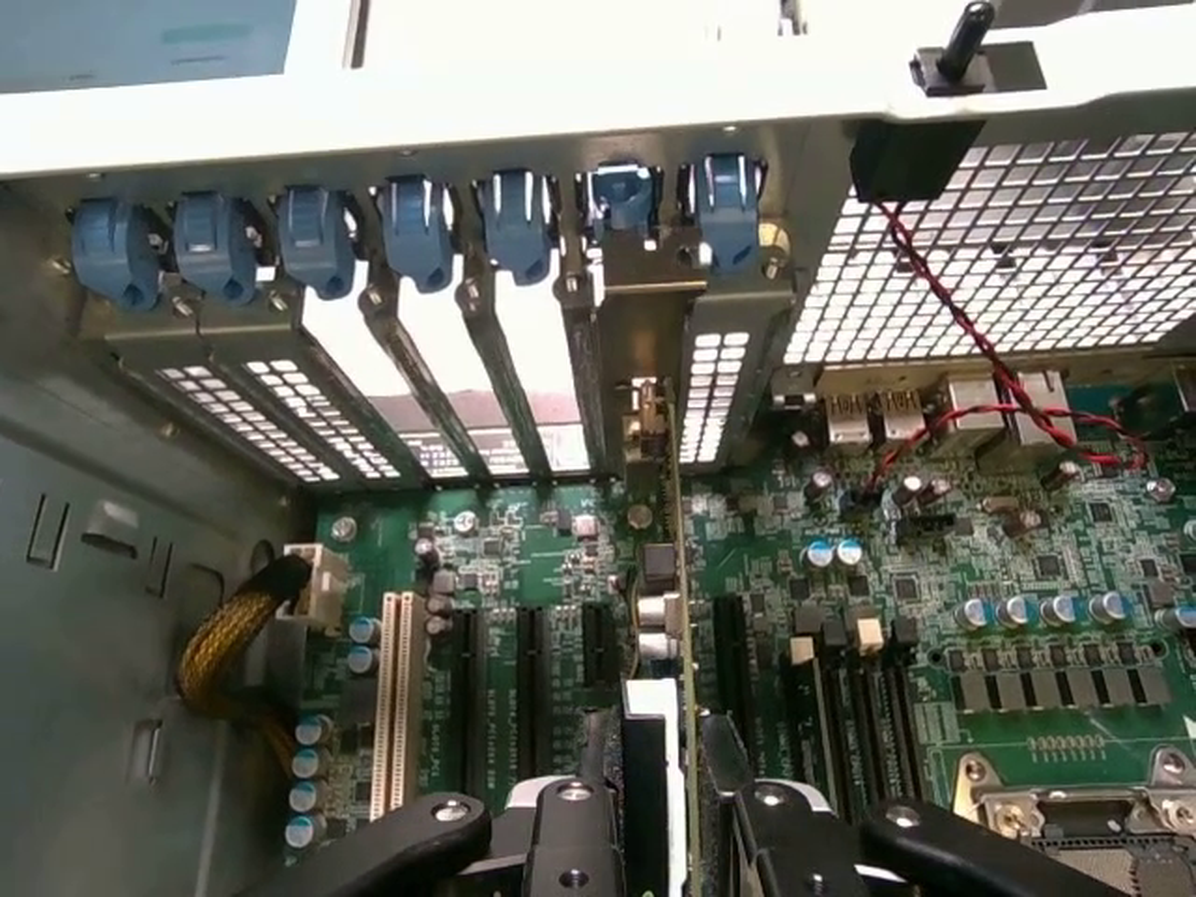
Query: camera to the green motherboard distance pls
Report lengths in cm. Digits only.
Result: 23.2
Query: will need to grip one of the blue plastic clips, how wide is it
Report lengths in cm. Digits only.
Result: 1.3
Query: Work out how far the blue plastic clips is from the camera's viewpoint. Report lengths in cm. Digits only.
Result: 14.0
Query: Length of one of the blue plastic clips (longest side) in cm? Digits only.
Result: 2.2
